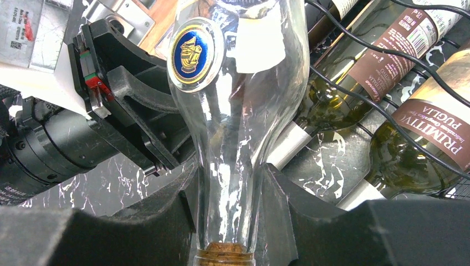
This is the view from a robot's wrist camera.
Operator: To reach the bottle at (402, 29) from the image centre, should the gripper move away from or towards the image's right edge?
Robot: towards
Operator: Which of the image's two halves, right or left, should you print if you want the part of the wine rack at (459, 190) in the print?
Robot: right
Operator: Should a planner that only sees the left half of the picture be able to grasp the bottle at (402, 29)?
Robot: no
